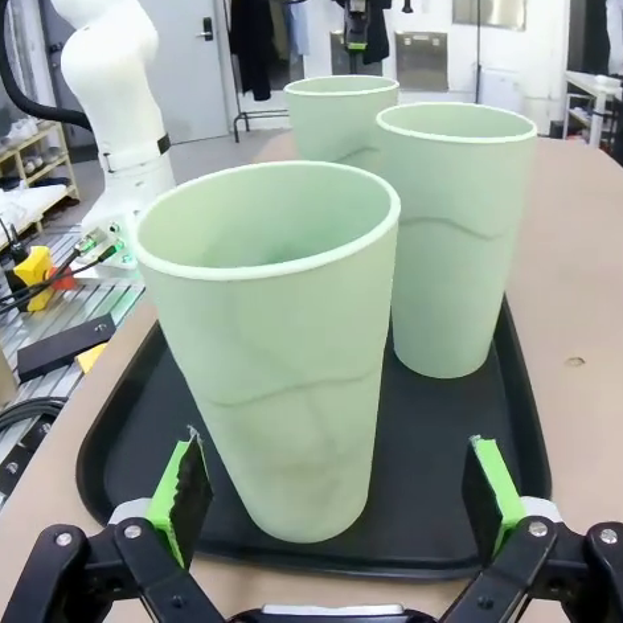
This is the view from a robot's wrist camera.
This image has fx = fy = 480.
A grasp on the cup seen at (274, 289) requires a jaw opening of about 70 millimeters.
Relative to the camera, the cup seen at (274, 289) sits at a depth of 118 millimeters.
